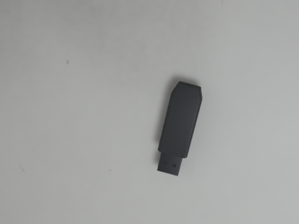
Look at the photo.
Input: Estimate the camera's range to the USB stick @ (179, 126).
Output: 0.226 m
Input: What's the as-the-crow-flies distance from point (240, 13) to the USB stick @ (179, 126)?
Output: 0.065 m
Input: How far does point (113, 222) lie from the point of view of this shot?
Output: 0.259 m
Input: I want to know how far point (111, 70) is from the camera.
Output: 0.233 m
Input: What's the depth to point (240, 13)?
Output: 0.213 m
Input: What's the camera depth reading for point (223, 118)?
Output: 0.229 m
